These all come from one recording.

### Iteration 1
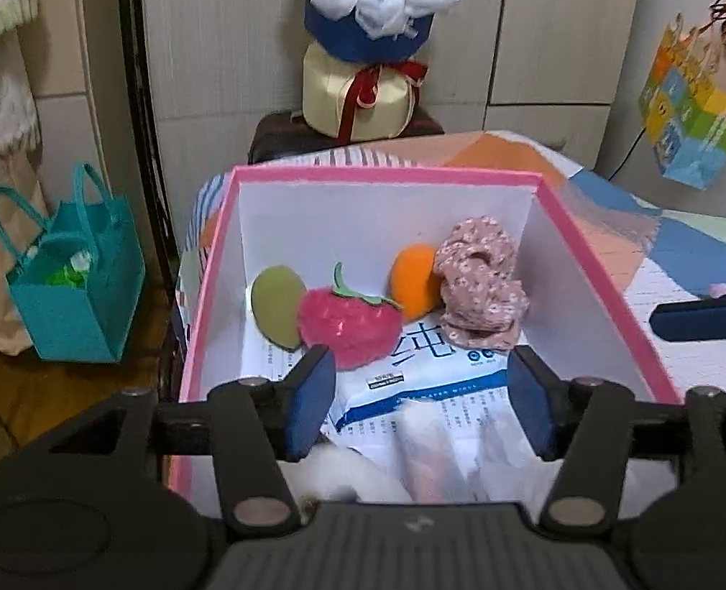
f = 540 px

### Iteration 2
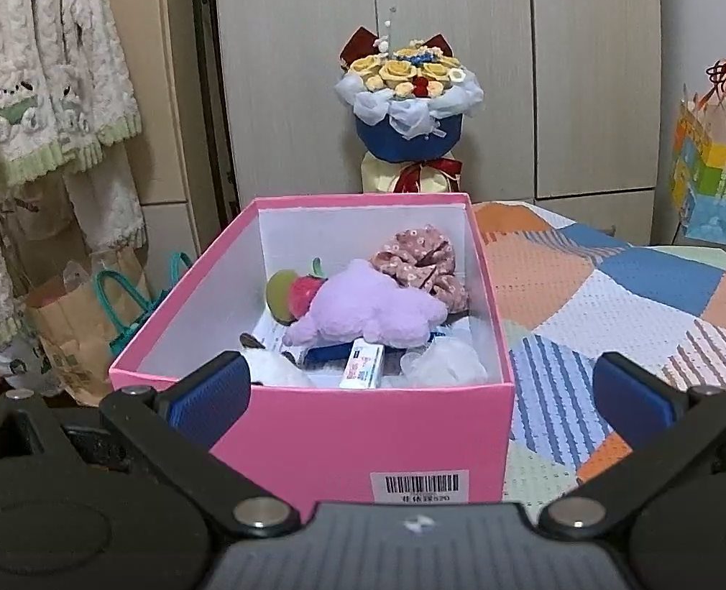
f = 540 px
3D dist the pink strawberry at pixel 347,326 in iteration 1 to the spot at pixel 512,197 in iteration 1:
144 mm
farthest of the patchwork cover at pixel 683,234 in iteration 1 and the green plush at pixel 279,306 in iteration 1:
The patchwork cover
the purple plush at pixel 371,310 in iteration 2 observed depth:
398 mm
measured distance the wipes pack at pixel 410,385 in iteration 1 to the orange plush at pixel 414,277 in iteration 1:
71 mm
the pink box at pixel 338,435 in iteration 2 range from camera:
253 mm
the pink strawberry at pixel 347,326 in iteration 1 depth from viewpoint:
306 mm
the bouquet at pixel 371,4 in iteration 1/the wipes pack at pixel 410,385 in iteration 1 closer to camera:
The wipes pack
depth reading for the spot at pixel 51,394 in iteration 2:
1233 mm
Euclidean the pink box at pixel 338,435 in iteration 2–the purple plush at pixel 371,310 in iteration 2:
157 mm
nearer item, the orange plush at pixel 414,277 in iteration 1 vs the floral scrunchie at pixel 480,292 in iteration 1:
The floral scrunchie
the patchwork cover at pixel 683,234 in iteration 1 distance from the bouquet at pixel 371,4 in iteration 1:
495 mm
